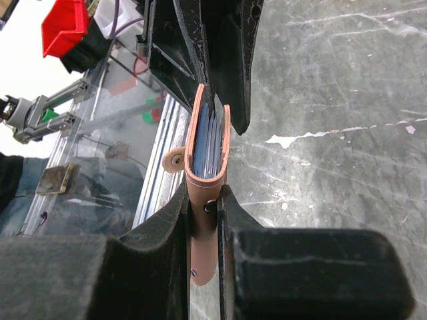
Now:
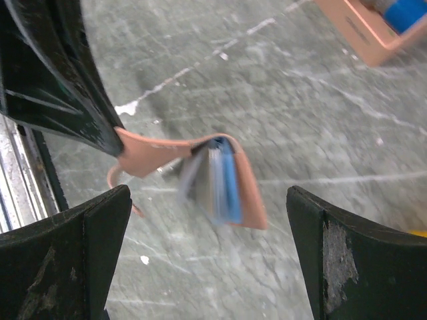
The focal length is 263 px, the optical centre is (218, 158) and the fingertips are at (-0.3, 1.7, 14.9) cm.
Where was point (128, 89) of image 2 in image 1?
[292, 124]
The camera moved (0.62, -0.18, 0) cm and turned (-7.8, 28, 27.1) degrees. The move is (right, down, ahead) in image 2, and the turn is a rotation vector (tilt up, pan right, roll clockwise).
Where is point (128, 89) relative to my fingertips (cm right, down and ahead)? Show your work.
In image 1: (292, 124)
Lens distortion: small
Without the rotation = (292, 124) rotated by (7.8, -28, -27.1) degrees = (132, 87)
Shift in x = 132 - 128 = 4 px, too small to triangulate
Estimated depth ≈ 31.3 cm
Right of the camera = (x - centre x) * depth / focal length = (128 - 218) * 31.3 / 263 = -10.7 cm
Down from the camera = (y - centre y) * depth / focal length = (89 - 158) * 31.3 / 263 = -8.2 cm
Offset = (right, down, depth) - fingertips = (-10.7, -8.2, 31.3) - (-0.3, 1.7, 14.9) = (-10.4, -9.9, 16.4) cm
Would the fingertips close on that exact spot? no
